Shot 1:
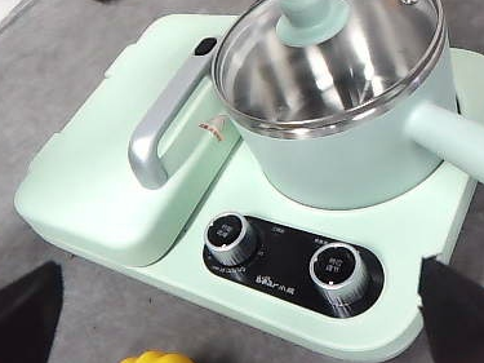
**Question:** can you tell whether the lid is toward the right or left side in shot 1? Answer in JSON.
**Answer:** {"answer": "right"}

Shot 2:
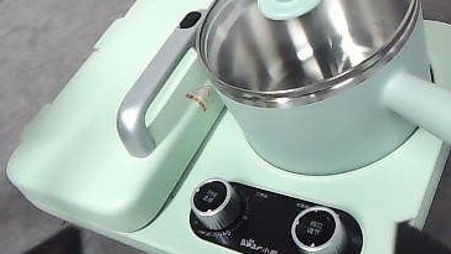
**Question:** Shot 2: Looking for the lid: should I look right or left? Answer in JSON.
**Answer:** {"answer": "right"}

